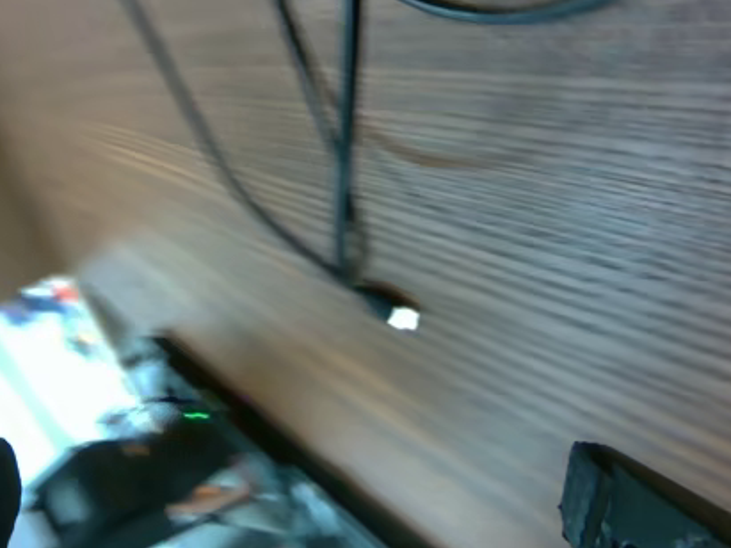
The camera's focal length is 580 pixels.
Depth of the point at [189, 523] from the viewer (mm)?
411 mm
I'm checking: the point at [2, 84] further than 300 mm from the camera?
yes
distance from camera to the point at [427, 123] (mm)?
163 mm
i need the depth for the point at [561, 376]
(in mm)
179 mm
which one closer to camera, the point at [449, 312] or the point at [509, 518]?
the point at [449, 312]
What's the distance to the point at [395, 207] from the camera position (mm)?
194 mm
